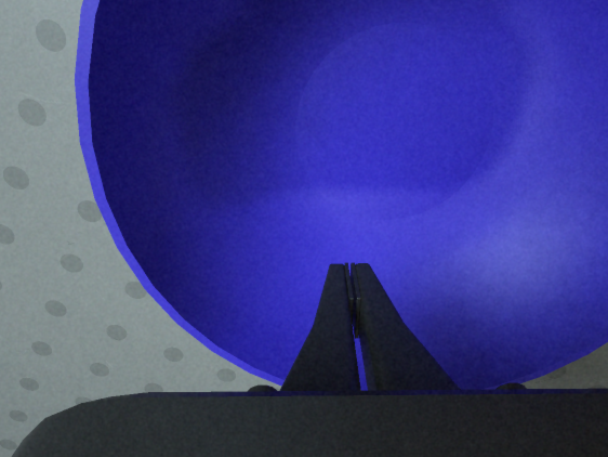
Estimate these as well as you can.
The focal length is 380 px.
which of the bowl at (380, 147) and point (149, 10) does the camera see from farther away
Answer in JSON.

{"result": "bowl at (380, 147)"}

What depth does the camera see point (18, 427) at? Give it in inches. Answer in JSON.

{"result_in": 8.7}

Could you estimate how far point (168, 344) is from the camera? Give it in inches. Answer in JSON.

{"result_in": 7.5}

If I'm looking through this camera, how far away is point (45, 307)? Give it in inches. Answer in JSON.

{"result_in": 7.1}

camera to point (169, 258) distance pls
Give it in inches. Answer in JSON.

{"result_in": 4.7}

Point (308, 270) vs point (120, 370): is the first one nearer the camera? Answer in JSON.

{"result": true}

